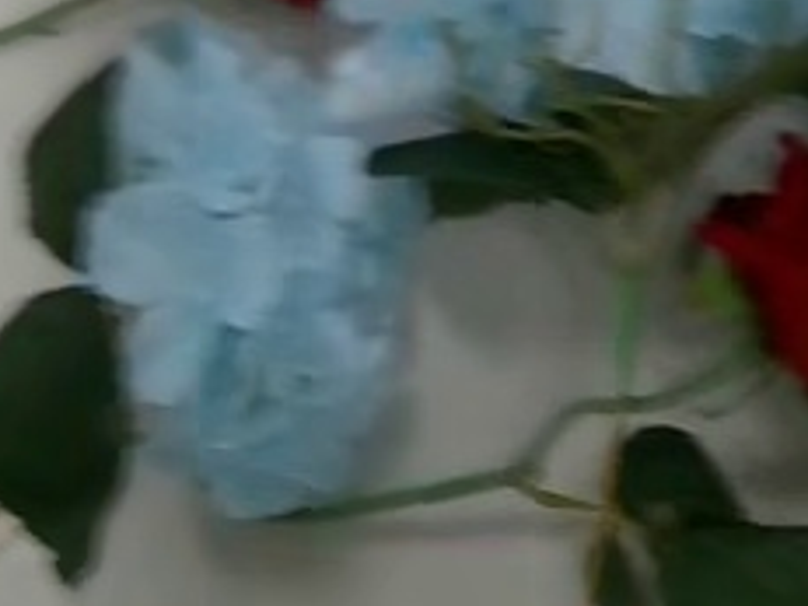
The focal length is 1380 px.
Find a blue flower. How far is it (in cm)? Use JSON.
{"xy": [260, 278], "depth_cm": 38.6}
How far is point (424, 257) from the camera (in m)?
0.435
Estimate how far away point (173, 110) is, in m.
0.406
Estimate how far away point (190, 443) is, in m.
0.388
